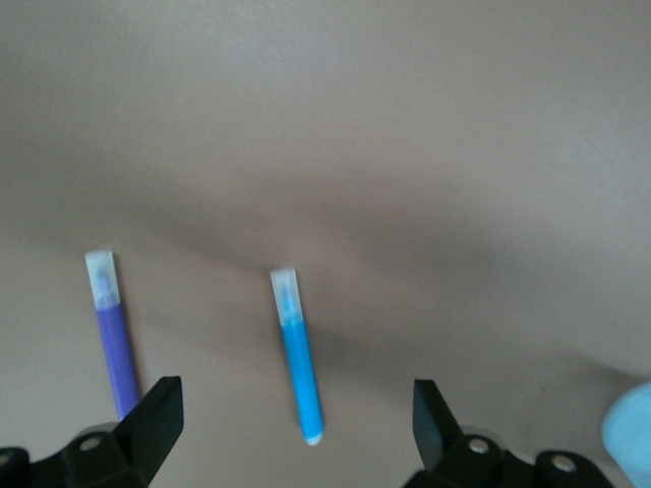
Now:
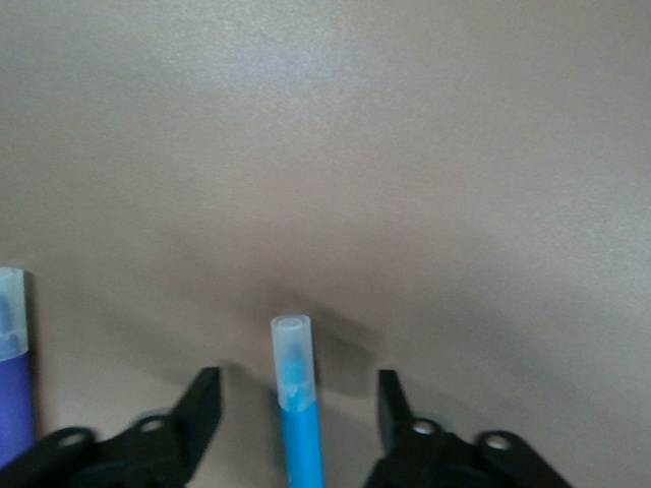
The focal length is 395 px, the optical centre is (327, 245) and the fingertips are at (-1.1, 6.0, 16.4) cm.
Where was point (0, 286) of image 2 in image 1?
[100, 263]
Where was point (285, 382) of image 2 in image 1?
[282, 309]
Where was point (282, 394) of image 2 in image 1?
[281, 317]
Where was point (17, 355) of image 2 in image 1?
[115, 305]
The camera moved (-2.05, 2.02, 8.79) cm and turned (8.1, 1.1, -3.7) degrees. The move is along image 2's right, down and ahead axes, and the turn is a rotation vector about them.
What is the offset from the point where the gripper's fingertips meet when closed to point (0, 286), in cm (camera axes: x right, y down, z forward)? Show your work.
In image 1: (100, 263)
Lens distortion: small
Without the rotation = (100, 263) rotated by (-8.1, -1.1, 3.7) degrees = (84, 305)
Shift in x = 84 − 0 = 84 px
Pixels from centre = 84 − 327 = -243 px
Depth = (focal length × move right − pixels from centre × move ahead) ÷ shift = (395 × (-2.05) − (-243) × 8.79) ÷ 84 = (-809.75 − (-2135.97)) ÷ 84 = 1326.22 ÷ 84 = 15.8 cm
Right of the camera ≈ -13.3 cm
Down from the camera ≈ 1.6 cm
Offset = (right, down, depth) − fingertips = (-13.3, 1.6, 15.8) − (-1.1, 6.0, 16.4) = (-12.2, -4.4, -0.6) cm
Between the fingers? no
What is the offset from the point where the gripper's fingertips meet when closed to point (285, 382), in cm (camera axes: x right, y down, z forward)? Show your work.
In image 1: (282, 309)
Lens distortion: small
Without the rotation = (282, 309) rotated by (-8.1, -1.1, 3.7) degrees = (267, 365)
Shift in x = 267 − 285 = -18 px
Pixels from centre = 267 − 327 = -60 px
Depth = (focal length × move right − pixels from centre × move ahead) ÷ shift = (395 × (-2.05) − (-60) × 8.79) ÷ (-18) = (-809.75 − (-527.4)) ÷ (-18) = -282.35 ÷ (-18) = 15.7 cm
Right of the camera = (x − centre x) × depth ÷ focal length = (285 − 327) × 15.7 ÷ 395 = -1.7 cm
Down from the camera = (y − centre y) × depth ÷ focal length = (382 − 245) × 15.7 ÷ 395 = 5.4 cm
Offset = (right, down, depth) − fingertips = (-1.7, 5.4, 15.7) − (-1.1, 6.0, 16.4) = (-0.6, -0.6, -0.7) cm
Between the fingers? yes
